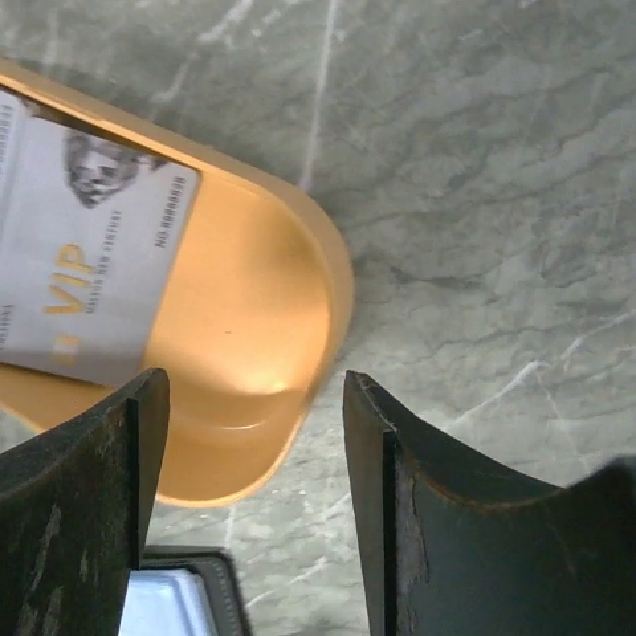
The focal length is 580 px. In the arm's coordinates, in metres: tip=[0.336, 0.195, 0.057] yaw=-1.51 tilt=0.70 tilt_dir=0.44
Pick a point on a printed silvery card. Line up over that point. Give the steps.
Printed silvery card: at (100, 199)
Spot straight below the gripper: (301, 341)
Error right in the image: about -0.064 m
Error up in the image: about 0.047 m
Image right, in the arm's axes = (cos(yaw), sin(yaw)) = (cos(-1.51), sin(-1.51)) = (0.061, -0.998)
Image up, in the arm's axes = (-sin(yaw), cos(yaw)) = (0.998, 0.061)
Move = error right * image right + error up * image up = -0.064 * (0.061, -0.998) + 0.047 * (0.998, 0.061) = (0.043, 0.067) m
New position = tip + move = (0.336, 0.195) + (0.043, 0.067) = (0.379, 0.262) m
Distance to move = sqrt(0.043^2 + 0.067^2) = 0.080 m
Lined up to begin with (within 0.02 m)? 0.080 >= 0.02, so no
